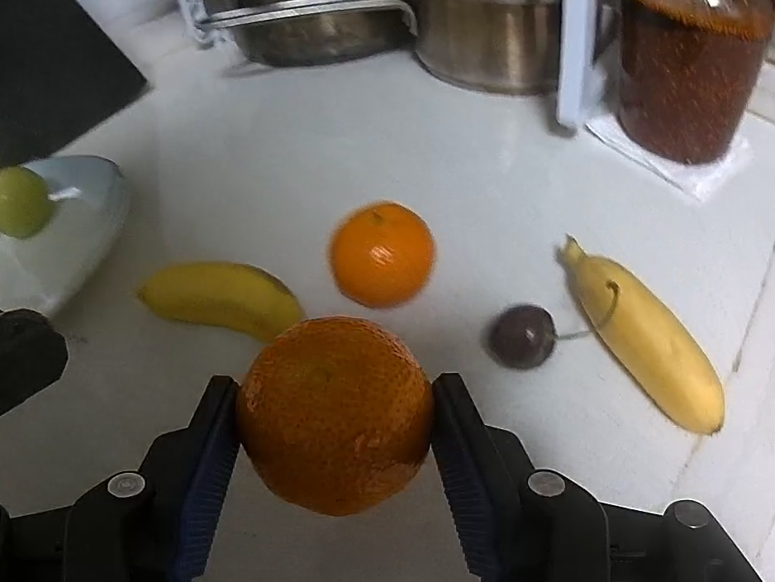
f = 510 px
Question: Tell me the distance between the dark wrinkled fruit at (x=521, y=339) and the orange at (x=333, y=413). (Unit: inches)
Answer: approx. 4.3 inches

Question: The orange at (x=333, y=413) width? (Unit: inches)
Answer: approx. 1.7 inches

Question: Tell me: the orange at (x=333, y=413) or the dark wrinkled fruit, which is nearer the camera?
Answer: the orange

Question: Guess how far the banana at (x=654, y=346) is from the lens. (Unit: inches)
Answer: approx. 6.4 inches

